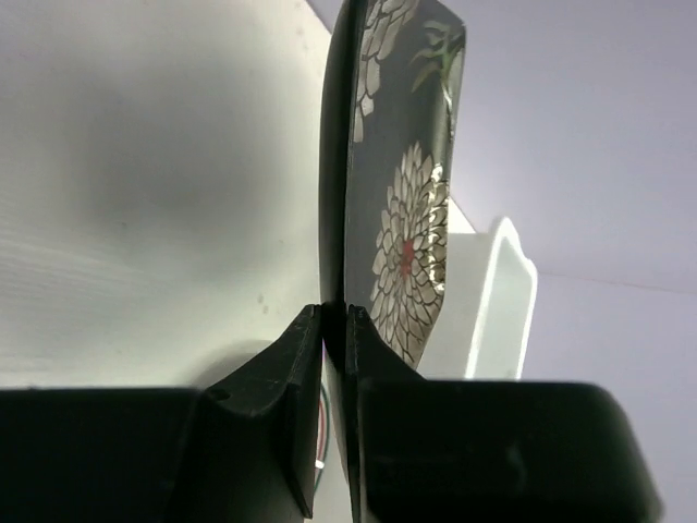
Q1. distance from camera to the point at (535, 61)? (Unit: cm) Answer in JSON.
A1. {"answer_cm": 37.5}

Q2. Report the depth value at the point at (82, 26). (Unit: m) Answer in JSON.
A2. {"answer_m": 0.199}

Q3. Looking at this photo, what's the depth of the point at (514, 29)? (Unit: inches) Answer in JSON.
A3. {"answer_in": 13.8}

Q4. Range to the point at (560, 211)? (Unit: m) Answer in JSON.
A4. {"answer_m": 0.626}

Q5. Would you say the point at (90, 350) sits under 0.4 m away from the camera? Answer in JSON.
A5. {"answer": true}

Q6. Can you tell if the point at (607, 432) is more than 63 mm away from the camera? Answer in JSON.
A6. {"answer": false}

